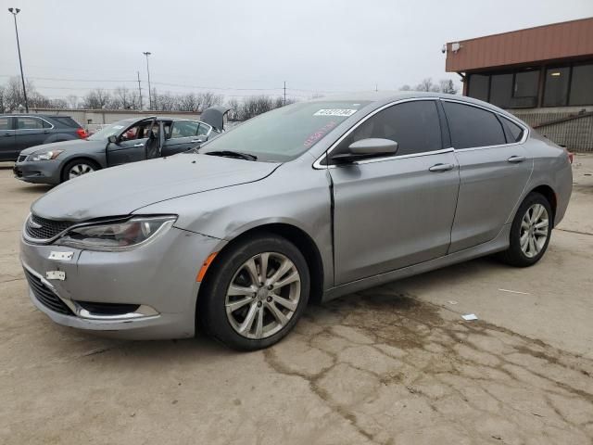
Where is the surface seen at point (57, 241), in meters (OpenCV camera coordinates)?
(-1.28, 0.10, 2.61)

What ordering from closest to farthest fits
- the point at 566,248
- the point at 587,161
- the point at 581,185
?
the point at 566,248 < the point at 581,185 < the point at 587,161

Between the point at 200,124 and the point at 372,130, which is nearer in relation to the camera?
the point at 372,130

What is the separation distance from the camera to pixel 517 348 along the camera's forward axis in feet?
9.77

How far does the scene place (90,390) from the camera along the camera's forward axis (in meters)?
2.49

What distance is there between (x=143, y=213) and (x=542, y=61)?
23656 millimetres

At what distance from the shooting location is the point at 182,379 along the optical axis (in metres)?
2.60

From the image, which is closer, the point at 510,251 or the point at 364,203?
the point at 364,203

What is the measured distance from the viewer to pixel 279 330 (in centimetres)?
294

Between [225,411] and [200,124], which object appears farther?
[200,124]

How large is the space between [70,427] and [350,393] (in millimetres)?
1328

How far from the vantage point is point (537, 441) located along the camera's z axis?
6.97ft

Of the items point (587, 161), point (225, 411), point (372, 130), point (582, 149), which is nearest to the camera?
point (225, 411)

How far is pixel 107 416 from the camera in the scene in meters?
2.29

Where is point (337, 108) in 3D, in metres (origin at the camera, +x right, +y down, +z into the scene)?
(0.30, -0.83, 3.55)

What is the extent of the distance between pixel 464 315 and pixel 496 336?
34cm

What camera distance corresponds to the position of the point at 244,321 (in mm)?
2801

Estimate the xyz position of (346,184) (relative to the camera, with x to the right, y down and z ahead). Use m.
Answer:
(0.32, -0.25, 3.11)

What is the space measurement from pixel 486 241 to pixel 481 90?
23718mm

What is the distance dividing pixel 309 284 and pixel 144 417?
4.08 ft

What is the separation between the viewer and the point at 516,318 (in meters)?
3.42

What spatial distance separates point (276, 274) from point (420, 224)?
1.24 meters

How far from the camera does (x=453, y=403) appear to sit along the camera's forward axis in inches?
94.1
